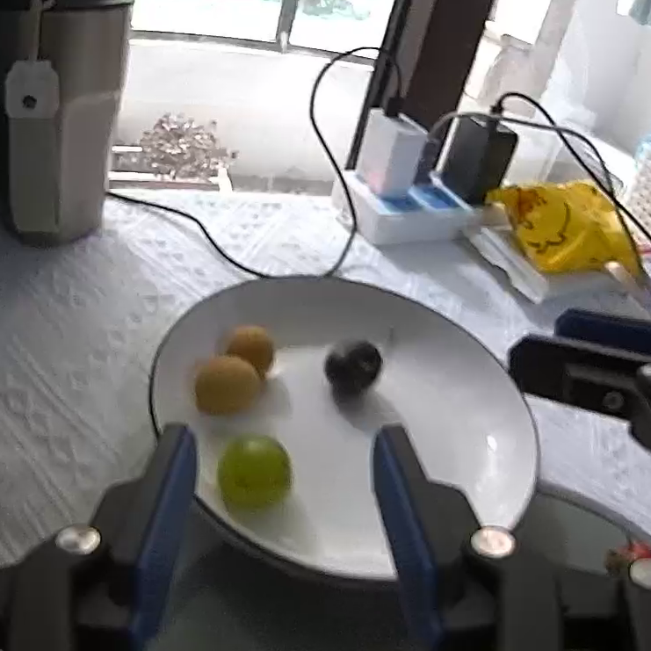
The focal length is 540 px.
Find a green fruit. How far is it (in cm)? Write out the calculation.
Pixel: (253, 471)
Opposite edges: (216, 477), (292, 470)
Apparent span = √((292 - 216)² + (477 - 470)²) = 76 px
True span ≈ 2.9 cm
Depth = focal length · true span / apparent span = 540 · 2.9 / 76 = 20.6 cm
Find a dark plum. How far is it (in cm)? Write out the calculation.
Pixel: (354, 365)
Opposite edges: (328, 382), (383, 361)
Apparent span = √((383 - 328)² + (382 - 361)²) = 59 px
True span ≈ 2.8 cm
Depth = focal length · true span / apparent span = 540 · 2.8 / 59 = 25.6 cm
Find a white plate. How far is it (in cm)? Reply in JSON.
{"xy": [468, 390], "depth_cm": 26.6}
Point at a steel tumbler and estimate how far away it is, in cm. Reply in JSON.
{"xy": [60, 109], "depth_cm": 25.3}
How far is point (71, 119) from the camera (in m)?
0.262
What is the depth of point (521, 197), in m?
0.382
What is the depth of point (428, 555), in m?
0.076
